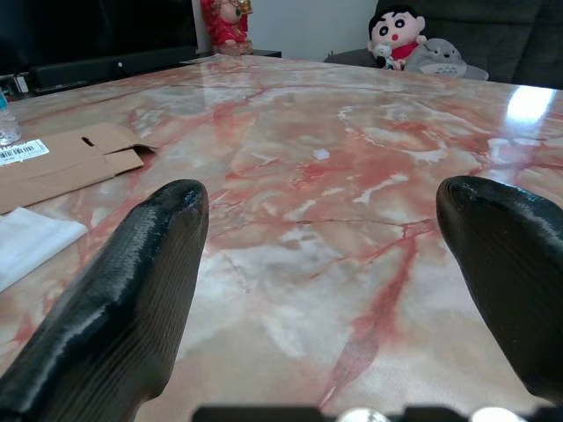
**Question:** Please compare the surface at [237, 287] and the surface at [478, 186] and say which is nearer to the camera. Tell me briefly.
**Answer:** The nearer one is the surface at [478, 186].

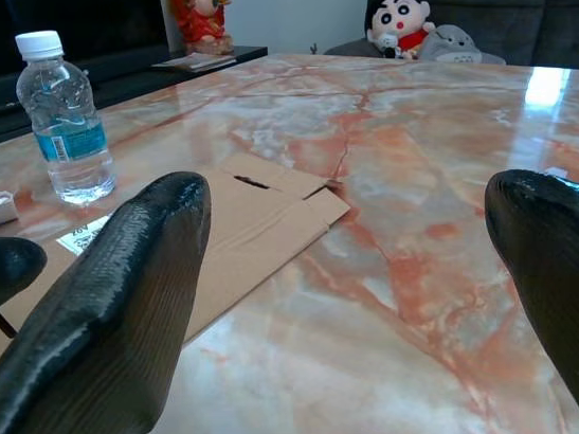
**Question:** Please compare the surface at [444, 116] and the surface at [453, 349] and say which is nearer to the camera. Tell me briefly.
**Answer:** The nearer one is the surface at [453, 349].

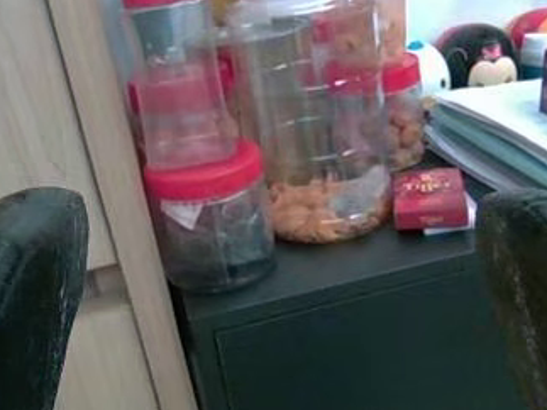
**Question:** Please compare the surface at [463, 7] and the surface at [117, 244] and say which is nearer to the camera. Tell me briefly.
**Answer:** The nearer one is the surface at [117, 244].

